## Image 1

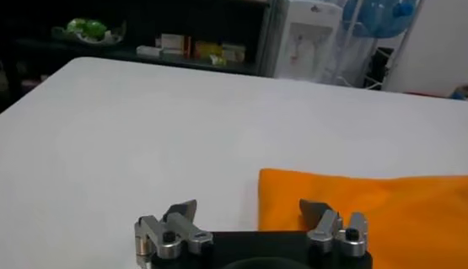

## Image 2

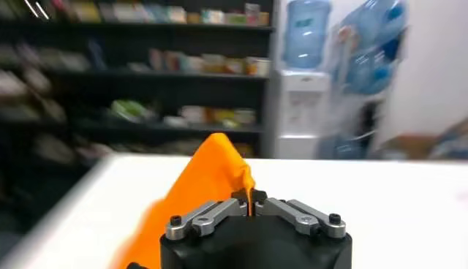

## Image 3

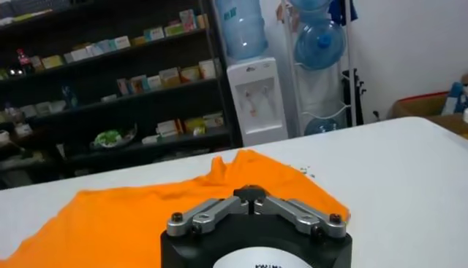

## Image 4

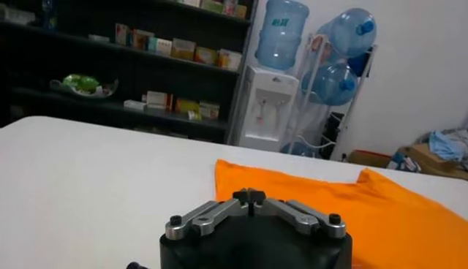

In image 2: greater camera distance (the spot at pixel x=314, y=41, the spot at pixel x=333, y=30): spot at pixel x=333, y=30
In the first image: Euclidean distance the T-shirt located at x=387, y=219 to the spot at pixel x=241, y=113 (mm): 258
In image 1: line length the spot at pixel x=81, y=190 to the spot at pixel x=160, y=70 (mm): 341
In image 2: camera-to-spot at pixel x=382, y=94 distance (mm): 1926
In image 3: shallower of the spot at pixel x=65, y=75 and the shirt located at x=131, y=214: shirt located at x=131, y=214
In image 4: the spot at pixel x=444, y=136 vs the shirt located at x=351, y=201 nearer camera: shirt located at x=351, y=201
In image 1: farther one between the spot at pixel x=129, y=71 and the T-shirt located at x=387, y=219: spot at pixel x=129, y=71
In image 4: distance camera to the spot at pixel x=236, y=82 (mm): 1709
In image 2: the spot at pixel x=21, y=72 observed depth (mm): 1489
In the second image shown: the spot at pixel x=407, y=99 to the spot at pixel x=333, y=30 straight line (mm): 881
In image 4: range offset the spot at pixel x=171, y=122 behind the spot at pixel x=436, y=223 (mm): 1395
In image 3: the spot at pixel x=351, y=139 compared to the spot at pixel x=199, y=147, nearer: spot at pixel x=351, y=139
